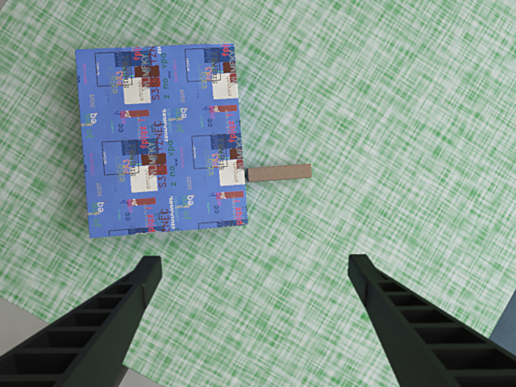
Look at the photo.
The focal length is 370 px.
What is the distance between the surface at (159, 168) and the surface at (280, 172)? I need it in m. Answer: 0.130
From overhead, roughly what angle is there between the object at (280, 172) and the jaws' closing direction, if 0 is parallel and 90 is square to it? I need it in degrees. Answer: 4
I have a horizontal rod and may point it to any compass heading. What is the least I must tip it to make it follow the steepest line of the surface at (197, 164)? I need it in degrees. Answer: 0
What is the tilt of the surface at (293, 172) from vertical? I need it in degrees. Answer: 90
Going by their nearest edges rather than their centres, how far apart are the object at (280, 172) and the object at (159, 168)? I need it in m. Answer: 0.005
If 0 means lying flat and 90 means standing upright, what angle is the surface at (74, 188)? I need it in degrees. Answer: 0
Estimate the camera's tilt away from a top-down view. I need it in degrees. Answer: 5
